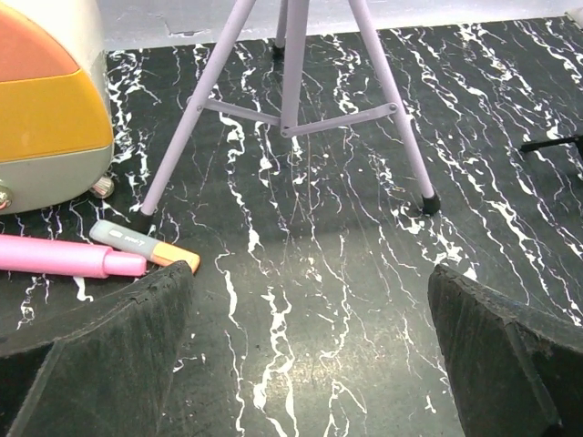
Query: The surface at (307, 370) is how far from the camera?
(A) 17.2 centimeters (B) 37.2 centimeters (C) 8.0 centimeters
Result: B
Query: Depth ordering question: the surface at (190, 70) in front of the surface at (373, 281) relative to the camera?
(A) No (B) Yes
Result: A
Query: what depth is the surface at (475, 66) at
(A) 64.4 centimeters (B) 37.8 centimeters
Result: A
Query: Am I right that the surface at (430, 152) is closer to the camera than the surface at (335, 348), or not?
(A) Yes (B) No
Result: B
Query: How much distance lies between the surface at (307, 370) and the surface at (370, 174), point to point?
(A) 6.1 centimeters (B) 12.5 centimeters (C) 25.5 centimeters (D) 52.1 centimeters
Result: C
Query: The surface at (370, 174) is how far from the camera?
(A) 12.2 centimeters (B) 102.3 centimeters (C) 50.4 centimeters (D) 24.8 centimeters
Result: C
